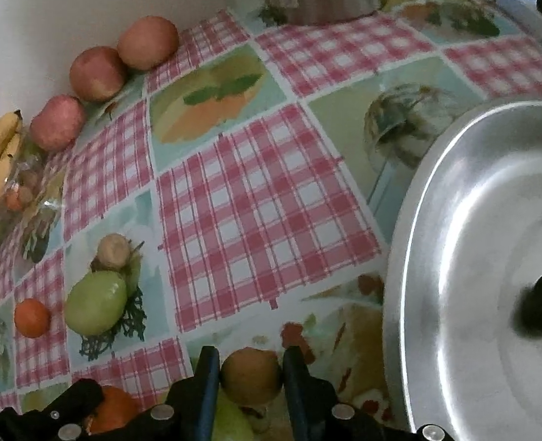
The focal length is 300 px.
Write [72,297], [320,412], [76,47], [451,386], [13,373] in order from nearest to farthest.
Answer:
1. [320,412]
2. [451,386]
3. [72,297]
4. [13,373]
5. [76,47]

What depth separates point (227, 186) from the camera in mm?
193

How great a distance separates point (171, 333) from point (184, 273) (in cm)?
3.8

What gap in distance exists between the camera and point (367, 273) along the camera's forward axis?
0.141 meters

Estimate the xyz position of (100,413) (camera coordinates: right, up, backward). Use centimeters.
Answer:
(-9.5, -10.3, -12.3)

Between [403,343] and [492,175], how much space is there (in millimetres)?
105

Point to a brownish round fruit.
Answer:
(250, 374)

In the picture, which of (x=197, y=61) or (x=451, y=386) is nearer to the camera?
(x=451, y=386)

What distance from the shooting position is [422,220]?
0.375 feet

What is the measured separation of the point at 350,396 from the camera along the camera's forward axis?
11.9cm

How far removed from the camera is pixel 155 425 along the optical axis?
6.0 cm

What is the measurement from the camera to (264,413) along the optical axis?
0.128 meters

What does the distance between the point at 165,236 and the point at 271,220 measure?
0.076m

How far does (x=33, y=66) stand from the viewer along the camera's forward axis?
0.284m

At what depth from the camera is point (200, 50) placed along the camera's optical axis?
0.950 feet

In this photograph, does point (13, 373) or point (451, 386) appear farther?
point (13, 373)

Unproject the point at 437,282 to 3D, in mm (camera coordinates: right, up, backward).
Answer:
(76, -25, -121)

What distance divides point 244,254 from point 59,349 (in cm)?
19.0

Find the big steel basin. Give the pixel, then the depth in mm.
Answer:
[446, 215], 126 mm
